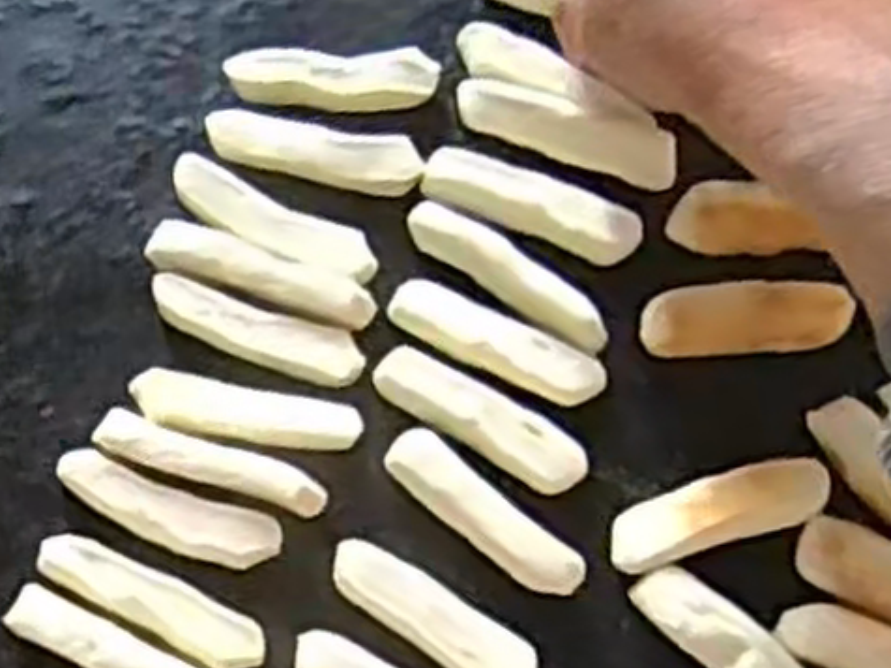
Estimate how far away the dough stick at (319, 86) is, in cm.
45.7
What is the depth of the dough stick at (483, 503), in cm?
41.2
